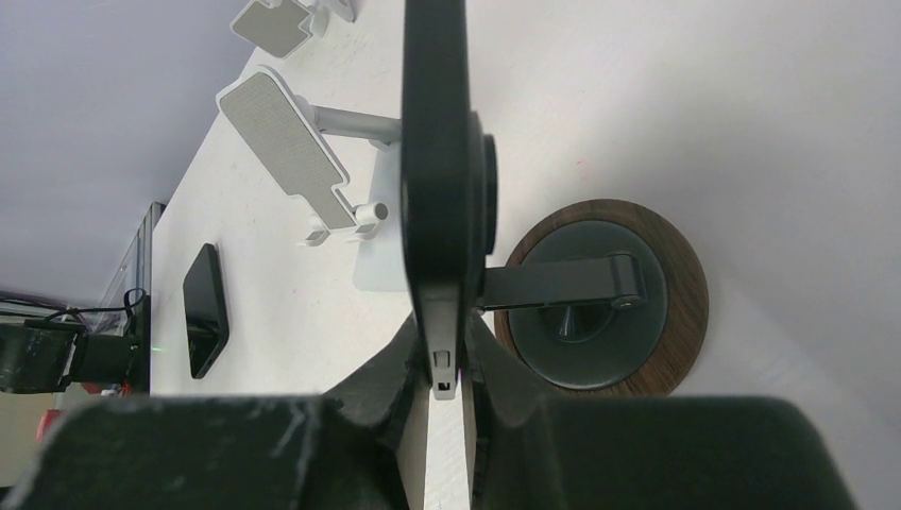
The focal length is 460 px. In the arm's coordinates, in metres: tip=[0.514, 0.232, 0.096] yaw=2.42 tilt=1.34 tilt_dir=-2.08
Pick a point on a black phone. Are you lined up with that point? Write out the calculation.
Black phone: pixel (436, 159)
Going straight down, the gripper lands at: (553, 344)
Error right in the image: about 0.065 m (as if seen from straight overhead; perspective puts the point's pixel left of the landing spot)
Error up in the image: about -0.008 m (as if seen from straight overhead; perspective puts the point's pixel above the landing spot)
Image right, in the arm's axes = (cos(yaw), sin(yaw)) = (cos(2.42), sin(2.42)) = (-0.751, 0.661)
Image up, in the arm's axes = (-sin(yaw), cos(yaw)) = (-0.661, -0.751)
Move = error right * image right + error up * image up = 0.065 * (-0.751, 0.661) + (-0.008) * (-0.661, -0.751) = (-0.044, 0.049) m
New position = tip + move = (0.514, 0.232) + (-0.044, 0.049) = (0.470, 0.281) m
Distance to move = sqrt((-0.044)^2 + 0.049^2) = 0.066 m
Lined up (within 0.02 m)? 0.066 >= 0.02, so no
